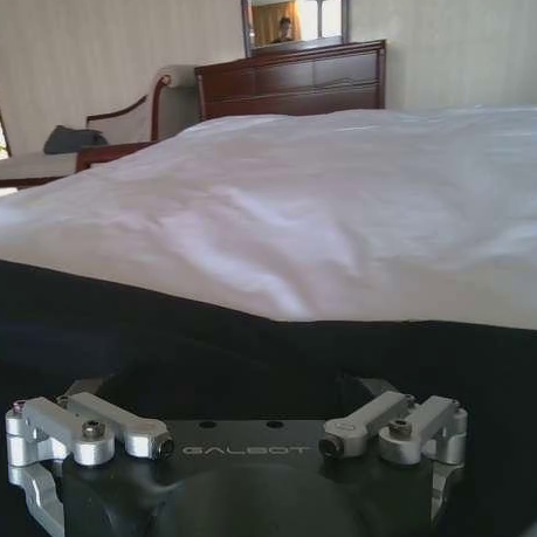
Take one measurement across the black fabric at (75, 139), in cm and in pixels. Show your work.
Real size ≈ 46.4 cm
Endpoints: (47, 139), (105, 139)
Size in pixels = 105 - 47 = 58 px
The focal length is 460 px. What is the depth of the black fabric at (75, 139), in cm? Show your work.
Depth = focal length · real size / size in pixels = 460 · 46.4 / 58 = 368.0 cm
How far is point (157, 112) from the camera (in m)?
2.860
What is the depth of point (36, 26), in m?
3.668
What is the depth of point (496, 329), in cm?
22.8
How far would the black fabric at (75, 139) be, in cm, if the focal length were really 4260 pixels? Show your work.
Depth = focal length · real size / size in pixels = 4260 · 46.4 / 58 = 3408.0 cm
